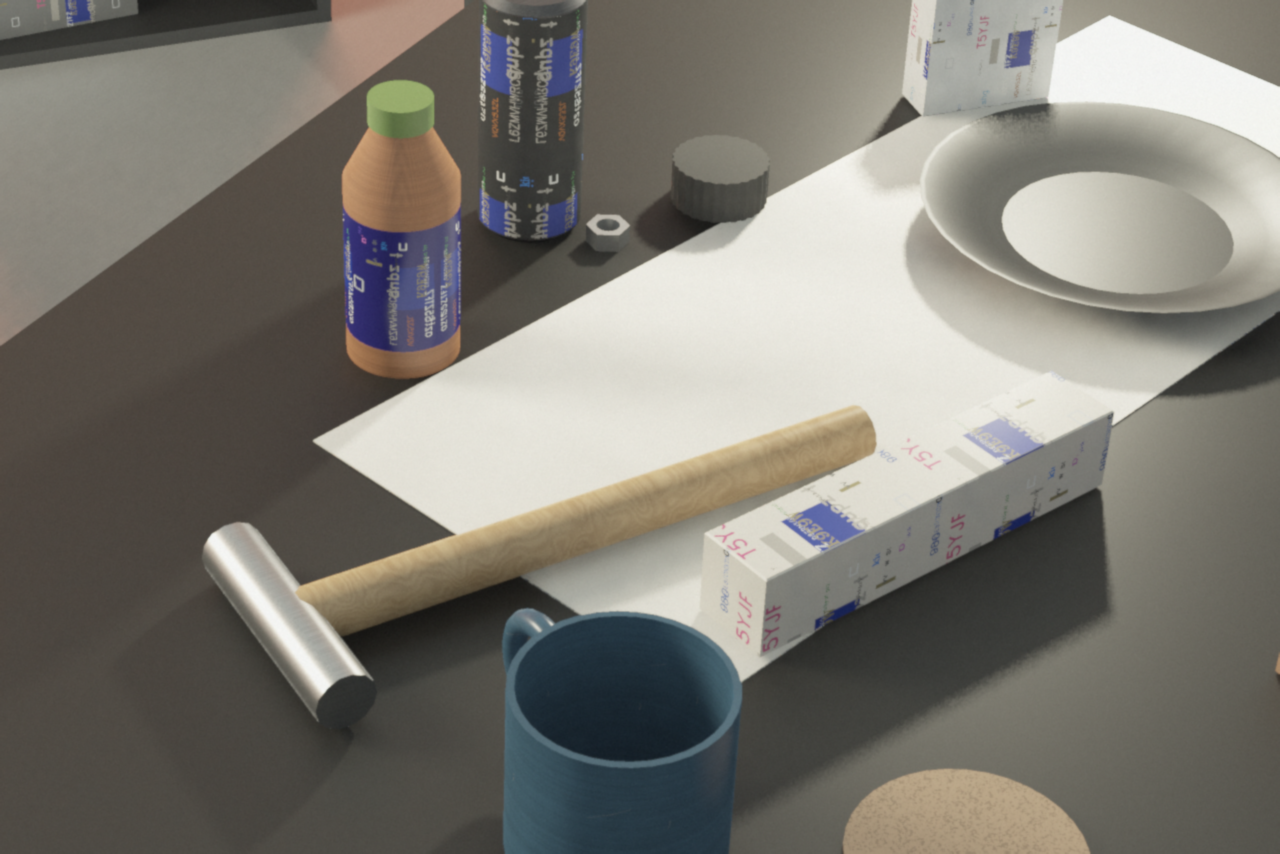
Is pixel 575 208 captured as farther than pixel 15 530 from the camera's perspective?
Yes

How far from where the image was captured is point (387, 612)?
112.1cm

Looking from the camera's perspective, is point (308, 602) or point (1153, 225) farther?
point (1153, 225)

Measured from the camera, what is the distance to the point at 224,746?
107.0 centimetres

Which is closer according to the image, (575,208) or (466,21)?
(575,208)

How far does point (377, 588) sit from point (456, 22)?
54.7 centimetres

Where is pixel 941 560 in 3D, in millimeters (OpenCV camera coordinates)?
(131, 58, 1177)

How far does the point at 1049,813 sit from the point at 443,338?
0.39 m

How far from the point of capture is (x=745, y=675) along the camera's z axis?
1.12 metres

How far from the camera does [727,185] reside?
54.75 inches

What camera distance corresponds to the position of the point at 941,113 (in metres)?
1.51

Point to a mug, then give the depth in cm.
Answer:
(621, 715), 105.4 cm

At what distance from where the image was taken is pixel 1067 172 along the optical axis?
145.2cm

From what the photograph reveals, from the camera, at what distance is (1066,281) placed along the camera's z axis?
1363 millimetres

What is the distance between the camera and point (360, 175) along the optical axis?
1.23 m

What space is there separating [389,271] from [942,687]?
32.5 cm

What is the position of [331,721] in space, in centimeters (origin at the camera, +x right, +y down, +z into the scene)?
(-12.2, 11.7, 107.5)

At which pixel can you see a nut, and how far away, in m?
[607, 233], 1.373 m

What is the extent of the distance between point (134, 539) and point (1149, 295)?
1.700 ft
